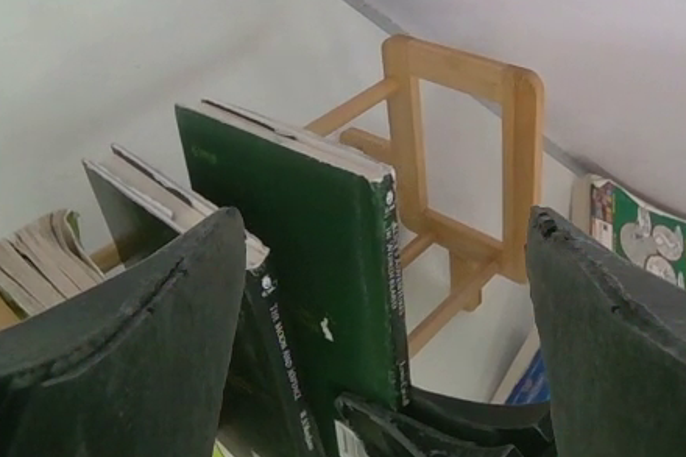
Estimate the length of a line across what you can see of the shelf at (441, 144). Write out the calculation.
Physical span ≈ 22.9 cm
Endpoints: (391, 36), (502, 275)
Apparent span = √((502 - 391)² + (275 - 36)²) = 264 px
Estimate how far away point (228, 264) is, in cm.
13.2
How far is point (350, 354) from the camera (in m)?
0.337
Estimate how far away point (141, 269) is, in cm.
10.7
